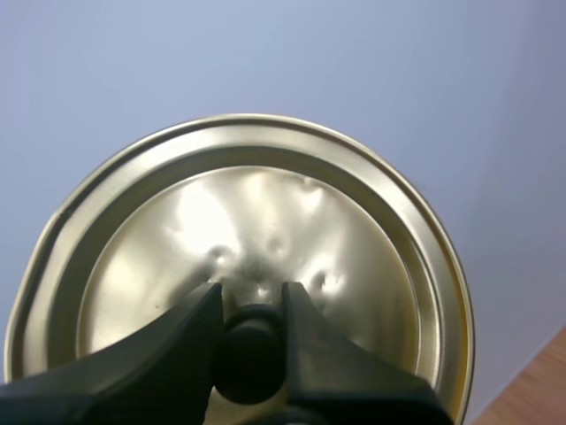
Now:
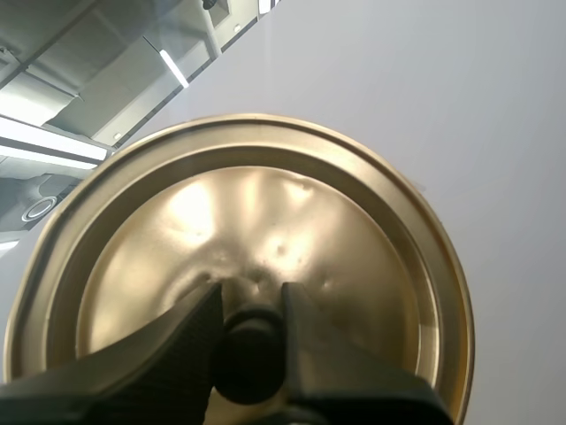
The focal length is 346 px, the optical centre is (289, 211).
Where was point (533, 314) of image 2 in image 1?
hidden
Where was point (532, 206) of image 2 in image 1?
[410, 94]
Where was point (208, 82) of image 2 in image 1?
out of view
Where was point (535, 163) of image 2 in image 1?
[416, 45]
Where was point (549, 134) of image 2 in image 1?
[432, 13]
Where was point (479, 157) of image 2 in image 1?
[360, 33]
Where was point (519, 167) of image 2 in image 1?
[400, 49]
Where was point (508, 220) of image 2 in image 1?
[385, 107]
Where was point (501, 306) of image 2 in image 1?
hidden
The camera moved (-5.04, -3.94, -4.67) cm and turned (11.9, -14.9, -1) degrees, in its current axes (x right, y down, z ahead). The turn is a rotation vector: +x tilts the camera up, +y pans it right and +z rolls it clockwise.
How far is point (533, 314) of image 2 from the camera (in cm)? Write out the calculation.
Same point in image 1: hidden, so can't triangulate
Estimated depth ≈ 32.9 cm
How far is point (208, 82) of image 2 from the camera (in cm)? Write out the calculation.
Same point in image 1: out of view, so can't triangulate
Estimated depth ≈ 40.2 cm
